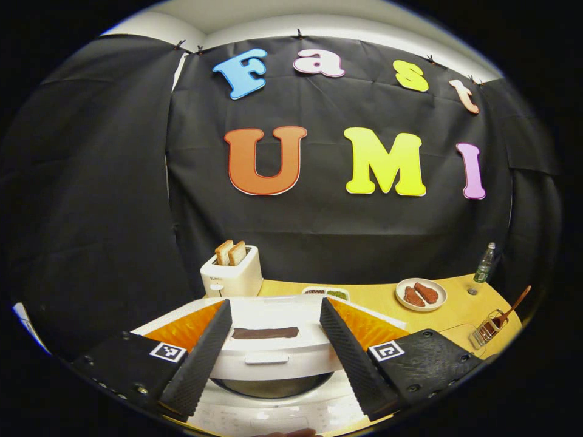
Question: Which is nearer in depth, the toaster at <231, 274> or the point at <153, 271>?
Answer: The toaster at <231, 274> sits closer.

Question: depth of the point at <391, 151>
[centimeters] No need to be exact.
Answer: Looks like 67 cm.

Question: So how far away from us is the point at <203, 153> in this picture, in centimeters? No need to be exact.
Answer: Roughly 69 cm from the viewpoint.

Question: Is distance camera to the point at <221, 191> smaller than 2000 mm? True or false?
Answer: true

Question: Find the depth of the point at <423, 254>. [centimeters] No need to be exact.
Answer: 73 cm or so.

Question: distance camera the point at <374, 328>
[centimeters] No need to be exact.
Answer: Roughly 9 cm from the viewpoint.

